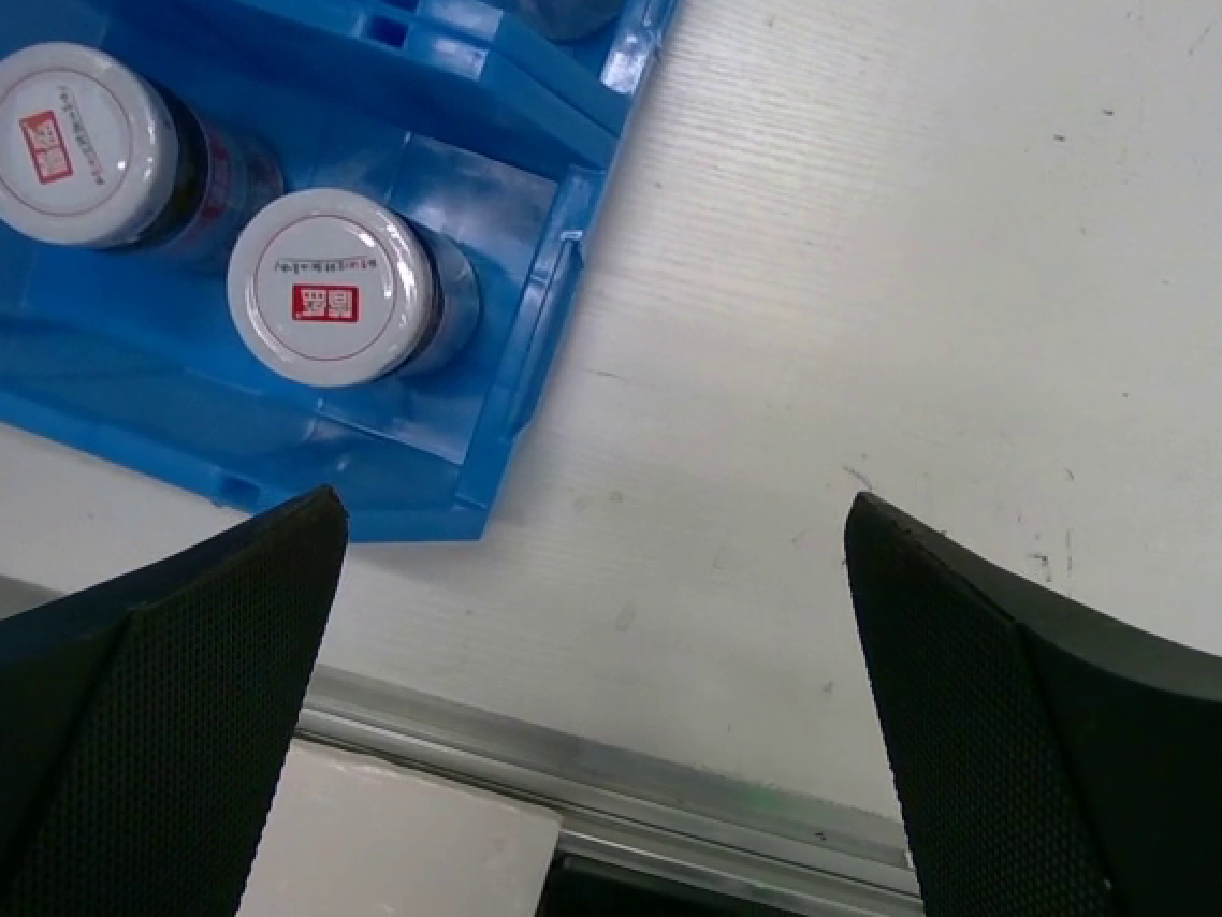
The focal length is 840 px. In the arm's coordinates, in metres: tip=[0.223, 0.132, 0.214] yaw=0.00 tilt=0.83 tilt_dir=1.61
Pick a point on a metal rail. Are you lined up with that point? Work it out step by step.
Metal rail: at (649, 778)
Going straight down, the gripper lands at: (632, 425)
Offset right in the picture ~ 0.009 m
Offset up in the picture ~ -0.156 m
Picture right, in the arm's axes = (cos(yaw), sin(yaw)) = (cos(0.00), sin(0.00)) = (1.000, 0.000)
Picture up, in the arm's axes = (-sin(yaw), cos(yaw)) = (0.000, 1.000)
Move = offset right * picture right + offset up * picture up = 0.009 * (1.000, 0.000) + (-0.156) * (0.000, 1.000) = (0.009, -0.156) m
Target = tip + move = (0.223, 0.132) + (0.009, -0.156) = (0.232, -0.024) m
Length of the move = sqrt(0.009**2 + (-0.156)**2) = 0.156 m
Lined up (within 0.02 m)? 0.156 >= 0.02, so no
